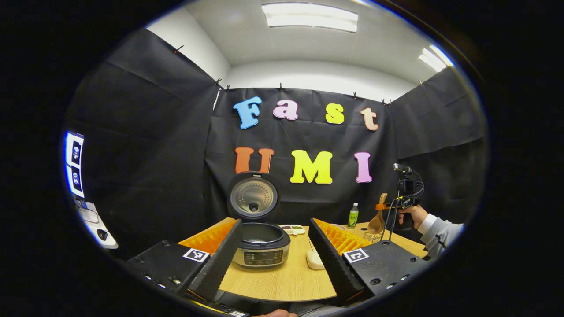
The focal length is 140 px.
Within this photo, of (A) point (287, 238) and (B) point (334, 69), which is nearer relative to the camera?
(A) point (287, 238)

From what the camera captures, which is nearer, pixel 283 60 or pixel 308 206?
pixel 308 206

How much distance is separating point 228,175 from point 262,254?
0.861 metres

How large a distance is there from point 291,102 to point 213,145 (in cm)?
84.9

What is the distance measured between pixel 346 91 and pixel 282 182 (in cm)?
132.0

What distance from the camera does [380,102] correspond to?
1.221m

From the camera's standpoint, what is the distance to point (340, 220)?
3.244ft

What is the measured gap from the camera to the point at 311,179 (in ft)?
3.564

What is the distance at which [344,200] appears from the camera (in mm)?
1026

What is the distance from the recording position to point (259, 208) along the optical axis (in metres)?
0.532

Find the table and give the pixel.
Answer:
[286, 277]

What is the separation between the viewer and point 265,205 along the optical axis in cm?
53.7

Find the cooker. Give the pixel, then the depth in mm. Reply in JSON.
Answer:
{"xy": [261, 246], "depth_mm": 331}

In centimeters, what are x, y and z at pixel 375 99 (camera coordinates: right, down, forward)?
(113.7, -81.3, 125.5)

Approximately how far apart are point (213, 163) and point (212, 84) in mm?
889

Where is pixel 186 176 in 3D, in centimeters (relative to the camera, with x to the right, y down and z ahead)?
(-71.3, 15.0, 88.3)

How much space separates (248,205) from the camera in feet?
1.704

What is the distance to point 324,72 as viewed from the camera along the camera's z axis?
1752 mm

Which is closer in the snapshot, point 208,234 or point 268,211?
point 208,234
